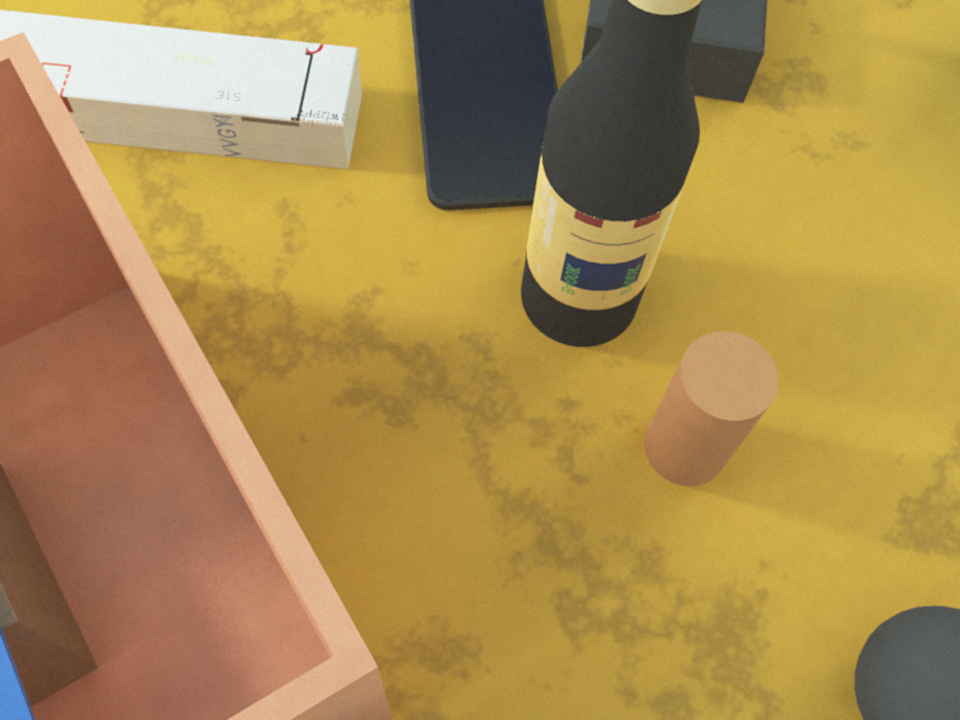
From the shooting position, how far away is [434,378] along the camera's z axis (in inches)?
20.47

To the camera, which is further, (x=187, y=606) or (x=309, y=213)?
(x=309, y=213)

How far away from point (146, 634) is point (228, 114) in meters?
0.253

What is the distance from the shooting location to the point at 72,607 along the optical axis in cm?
46.4

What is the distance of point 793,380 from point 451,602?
0.201 metres

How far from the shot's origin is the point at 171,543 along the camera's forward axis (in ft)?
1.566

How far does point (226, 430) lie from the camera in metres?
0.324

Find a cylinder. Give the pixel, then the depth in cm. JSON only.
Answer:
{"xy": [710, 407], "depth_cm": 42.9}

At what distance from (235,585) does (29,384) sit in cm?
14.2

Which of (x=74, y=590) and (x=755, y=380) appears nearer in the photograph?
(x=755, y=380)

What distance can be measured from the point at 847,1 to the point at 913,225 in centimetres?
15.6

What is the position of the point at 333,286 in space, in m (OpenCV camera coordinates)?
(-0.074, -0.037, 0.539)

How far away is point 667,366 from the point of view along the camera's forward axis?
1.732ft

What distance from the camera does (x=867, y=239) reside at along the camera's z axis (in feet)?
1.851

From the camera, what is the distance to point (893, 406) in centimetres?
52.4

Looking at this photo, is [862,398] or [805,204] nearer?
[862,398]

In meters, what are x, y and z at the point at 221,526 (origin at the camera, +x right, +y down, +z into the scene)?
(-0.116, 0.075, 0.481)

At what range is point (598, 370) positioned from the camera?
0.525 metres
